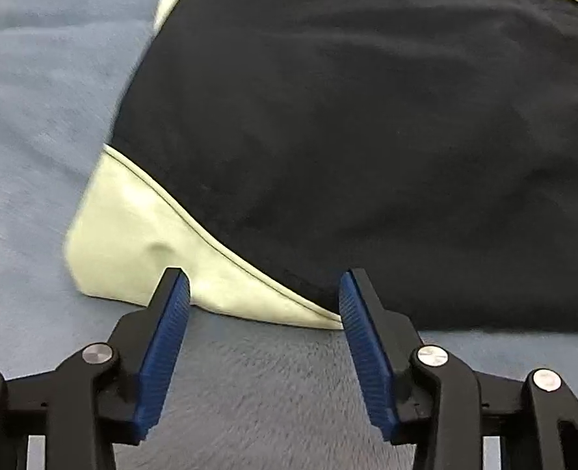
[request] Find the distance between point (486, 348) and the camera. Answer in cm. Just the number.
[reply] 15.2
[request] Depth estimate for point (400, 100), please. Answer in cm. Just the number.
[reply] 19.4
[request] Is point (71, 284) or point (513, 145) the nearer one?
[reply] point (71, 284)
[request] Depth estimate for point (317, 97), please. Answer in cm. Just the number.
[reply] 19.3
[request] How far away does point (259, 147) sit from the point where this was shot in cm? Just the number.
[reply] 17.9
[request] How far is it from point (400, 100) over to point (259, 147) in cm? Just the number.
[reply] 7.9
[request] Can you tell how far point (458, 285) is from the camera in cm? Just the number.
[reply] 16.0
